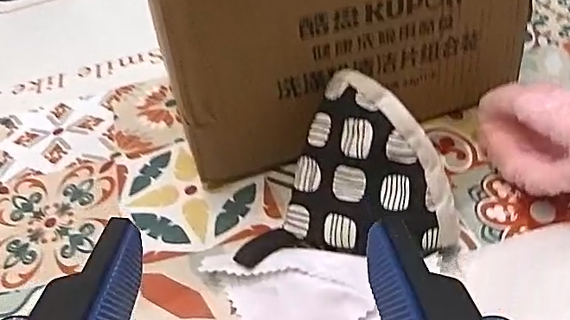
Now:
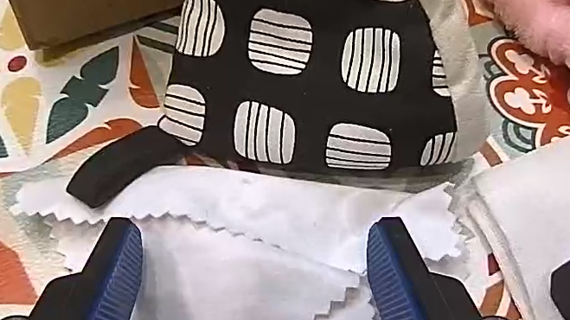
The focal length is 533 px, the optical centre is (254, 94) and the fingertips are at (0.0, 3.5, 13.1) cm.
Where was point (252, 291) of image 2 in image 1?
[329, 306]
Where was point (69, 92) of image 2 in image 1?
[227, 208]
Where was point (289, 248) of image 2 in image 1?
[350, 285]
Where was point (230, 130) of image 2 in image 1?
[322, 229]
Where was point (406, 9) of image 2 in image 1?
[413, 166]
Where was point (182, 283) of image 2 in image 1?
[291, 301]
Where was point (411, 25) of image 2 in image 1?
[416, 174]
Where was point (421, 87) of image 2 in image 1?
[421, 206]
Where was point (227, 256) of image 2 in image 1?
[317, 288]
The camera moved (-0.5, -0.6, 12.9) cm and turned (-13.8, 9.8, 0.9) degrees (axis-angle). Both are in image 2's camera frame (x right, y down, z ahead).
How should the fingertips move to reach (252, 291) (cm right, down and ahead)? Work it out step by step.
Same point in image 1: (329, 306)
Lens distortion: too large to triangulate
Depth by eye ~ 11.8 cm
Right of the camera ~ 0.0 cm
Down from the camera ~ 4.6 cm
Offset = (right, down, depth) - fingertips = (0.0, 4.6, 11.8) - (0.0, 3.5, 13.1) = (0.0, 1.1, -1.3) cm
Is that point where the fingertips would close? yes
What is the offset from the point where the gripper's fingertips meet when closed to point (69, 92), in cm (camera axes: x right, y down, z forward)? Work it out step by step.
Same point in image 1: (227, 208)
Lens distortion: too large to triangulate
Depth by eye ~ 17.4 cm
Right of the camera ~ -6.3 cm
Down from the camera ~ -0.1 cm
Offset = (right, down, depth) - fingertips = (-6.3, -0.1, 17.4) - (0.0, 3.5, 13.1) = (-6.3, -3.6, 4.3) cm
Is that point where the fingertips would close? no
